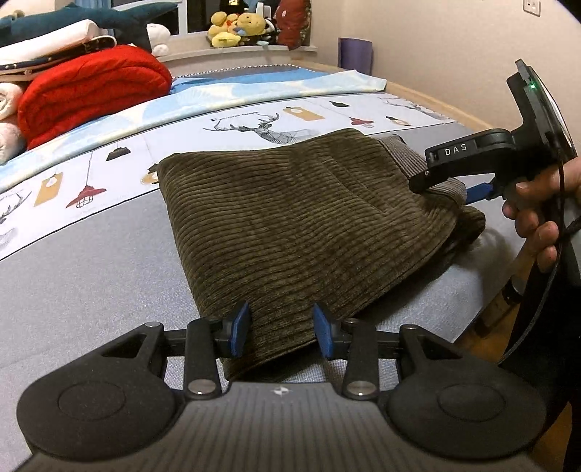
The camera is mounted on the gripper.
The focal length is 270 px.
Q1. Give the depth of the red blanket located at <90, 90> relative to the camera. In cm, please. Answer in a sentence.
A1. The depth of the red blanket located at <90, 90> is 61.1 cm.

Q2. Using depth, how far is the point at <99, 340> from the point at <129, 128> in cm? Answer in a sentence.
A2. The estimated distance from the point at <129, 128> to the point at <99, 340> is 60.7 cm.

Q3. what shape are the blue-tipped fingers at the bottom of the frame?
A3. Tapered, narrowing toward the tips

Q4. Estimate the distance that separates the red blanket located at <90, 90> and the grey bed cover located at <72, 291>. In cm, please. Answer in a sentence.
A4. The red blanket located at <90, 90> and the grey bed cover located at <72, 291> sit about 78.1 cm from each other.

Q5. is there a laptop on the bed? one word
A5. No

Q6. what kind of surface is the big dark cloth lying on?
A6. It's lying on a bed with a grey cover.

